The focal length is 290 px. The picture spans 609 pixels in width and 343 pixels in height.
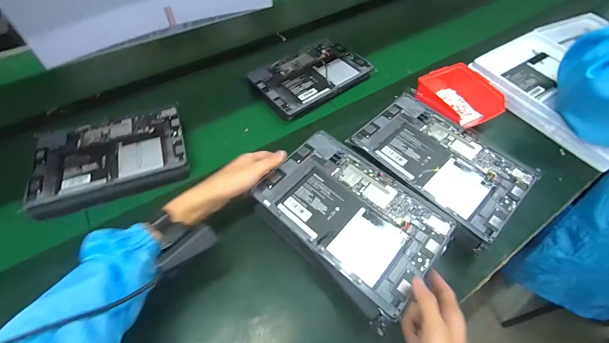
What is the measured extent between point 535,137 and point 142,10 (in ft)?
2.71

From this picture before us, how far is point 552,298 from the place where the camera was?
0.82 m

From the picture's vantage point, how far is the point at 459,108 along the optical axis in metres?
0.62

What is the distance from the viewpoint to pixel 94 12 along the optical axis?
53.1cm

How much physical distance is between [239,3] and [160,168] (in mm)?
436

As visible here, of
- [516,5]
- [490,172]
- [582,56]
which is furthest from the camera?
[516,5]

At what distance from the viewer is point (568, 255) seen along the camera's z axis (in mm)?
687

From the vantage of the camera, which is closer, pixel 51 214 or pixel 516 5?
pixel 51 214

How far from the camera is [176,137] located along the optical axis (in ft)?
1.76

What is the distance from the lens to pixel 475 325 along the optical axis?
1.16m

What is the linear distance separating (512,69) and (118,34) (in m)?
0.86

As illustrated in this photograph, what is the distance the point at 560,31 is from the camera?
0.82 meters

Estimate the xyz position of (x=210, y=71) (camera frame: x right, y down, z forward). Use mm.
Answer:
(-236, -252, 721)

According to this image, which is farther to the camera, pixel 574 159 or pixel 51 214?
pixel 574 159

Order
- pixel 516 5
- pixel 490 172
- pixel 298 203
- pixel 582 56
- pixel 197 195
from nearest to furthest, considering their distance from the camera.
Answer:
1. pixel 197 195
2. pixel 298 203
3. pixel 490 172
4. pixel 582 56
5. pixel 516 5

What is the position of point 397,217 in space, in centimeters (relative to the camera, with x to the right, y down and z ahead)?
(13.3, 6.6, 41.3)

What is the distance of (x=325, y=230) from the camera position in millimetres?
396

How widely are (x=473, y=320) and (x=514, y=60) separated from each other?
100.9cm

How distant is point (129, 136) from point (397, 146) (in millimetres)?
491

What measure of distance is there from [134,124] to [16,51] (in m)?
0.51

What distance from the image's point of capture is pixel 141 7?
56.0 cm

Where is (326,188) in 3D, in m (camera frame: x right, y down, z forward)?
(0.033, 0.025, 0.434)

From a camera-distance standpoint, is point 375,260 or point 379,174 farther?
point 379,174
